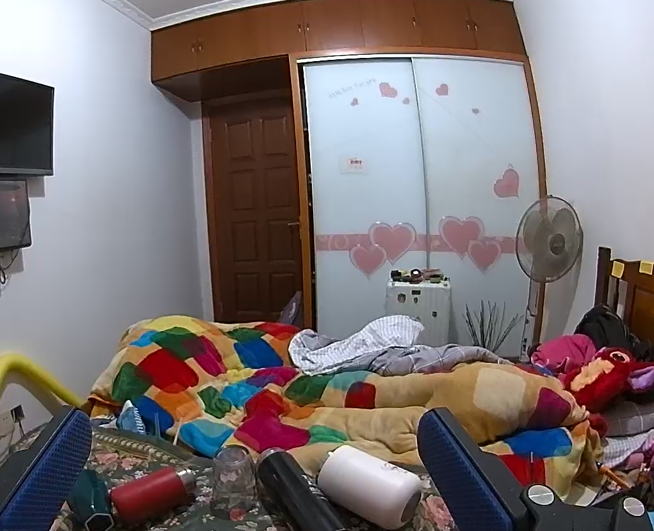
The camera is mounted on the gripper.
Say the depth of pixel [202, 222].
roughly 3.17 m
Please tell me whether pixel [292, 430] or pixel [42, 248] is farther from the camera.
pixel [42, 248]
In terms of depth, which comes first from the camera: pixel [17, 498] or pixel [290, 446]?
pixel [17, 498]
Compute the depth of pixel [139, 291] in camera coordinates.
roughly 2.27 m
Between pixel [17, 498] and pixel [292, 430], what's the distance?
roughly 0.87 m
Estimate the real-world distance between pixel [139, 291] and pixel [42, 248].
roughly 0.88 m
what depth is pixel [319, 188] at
roughly 2.42 m
